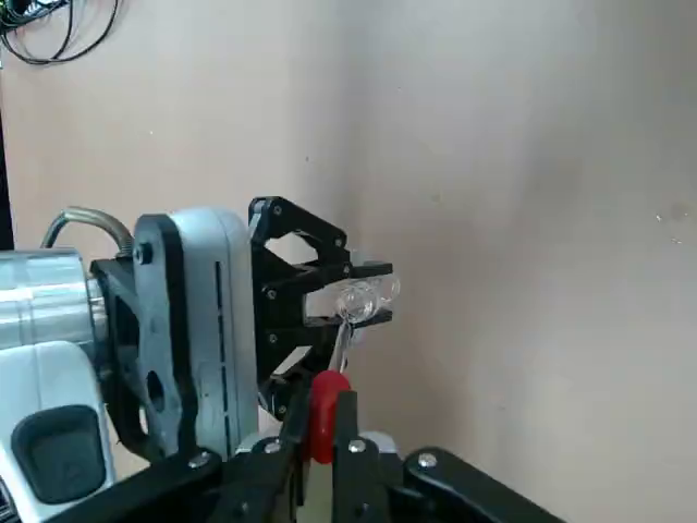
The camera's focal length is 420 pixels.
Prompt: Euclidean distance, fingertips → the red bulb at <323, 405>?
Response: That's about 0.6 in.

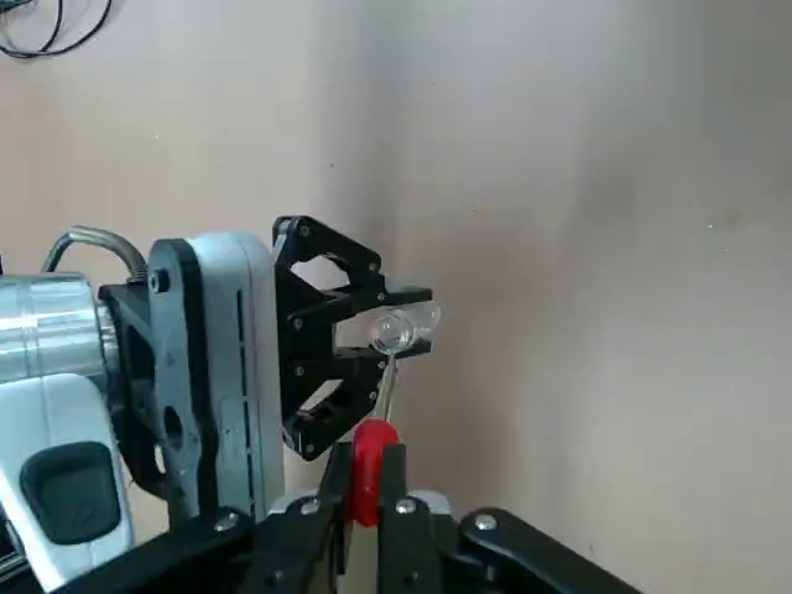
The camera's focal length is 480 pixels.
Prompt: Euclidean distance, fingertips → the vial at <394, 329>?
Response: That's about 5.4 in.

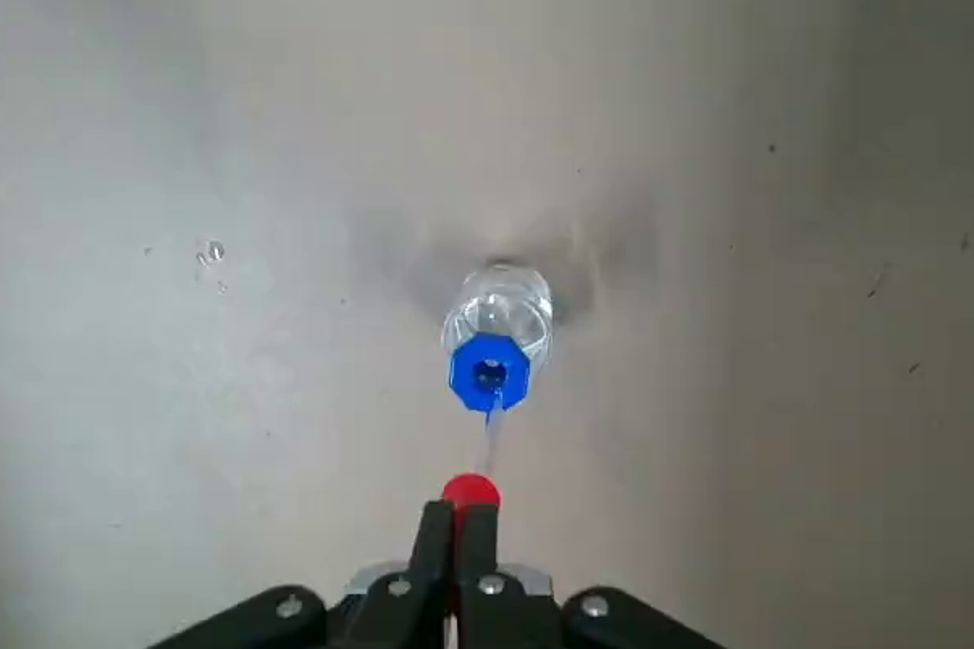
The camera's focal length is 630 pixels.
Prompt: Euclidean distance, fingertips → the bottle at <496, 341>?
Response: That's about 4.7 in.

